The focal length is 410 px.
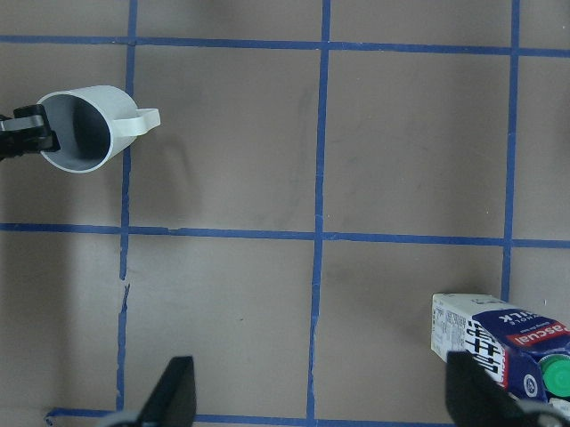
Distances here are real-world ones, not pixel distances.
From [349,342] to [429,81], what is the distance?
0.341 m

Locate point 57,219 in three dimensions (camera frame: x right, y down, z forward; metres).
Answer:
(-0.290, 0.007, 0.524)

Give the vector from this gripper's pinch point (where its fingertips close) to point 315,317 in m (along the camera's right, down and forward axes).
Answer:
(0.025, 0.073, 0.363)

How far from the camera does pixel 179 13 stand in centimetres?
51.4

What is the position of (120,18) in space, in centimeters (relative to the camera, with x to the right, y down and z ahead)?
(-20.7, -24.4, 51.5)

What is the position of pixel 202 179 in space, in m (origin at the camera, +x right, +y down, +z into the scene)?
(-0.106, -0.043, 0.520)

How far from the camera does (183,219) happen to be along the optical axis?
522 mm

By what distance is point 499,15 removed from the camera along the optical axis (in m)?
0.510

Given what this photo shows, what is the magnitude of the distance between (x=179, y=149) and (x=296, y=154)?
146 mm

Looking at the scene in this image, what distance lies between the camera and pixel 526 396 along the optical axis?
34.3cm

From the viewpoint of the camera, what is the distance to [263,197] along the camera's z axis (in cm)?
52.0

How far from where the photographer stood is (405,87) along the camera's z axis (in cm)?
51.4

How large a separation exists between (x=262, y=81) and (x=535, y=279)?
424 millimetres

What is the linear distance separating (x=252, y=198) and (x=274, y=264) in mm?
88

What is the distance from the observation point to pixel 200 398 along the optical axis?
528 millimetres

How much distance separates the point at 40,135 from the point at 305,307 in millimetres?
344

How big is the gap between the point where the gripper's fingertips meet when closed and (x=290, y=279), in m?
0.363

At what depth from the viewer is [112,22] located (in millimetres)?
515

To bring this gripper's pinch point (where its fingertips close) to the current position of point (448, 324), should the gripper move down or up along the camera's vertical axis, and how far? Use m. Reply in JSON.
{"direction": "down", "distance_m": 0.067}

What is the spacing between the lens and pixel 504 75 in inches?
20.15

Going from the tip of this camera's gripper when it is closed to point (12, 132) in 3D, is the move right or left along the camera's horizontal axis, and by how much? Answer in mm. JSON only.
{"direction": "left", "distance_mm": 245}

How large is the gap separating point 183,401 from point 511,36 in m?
0.564
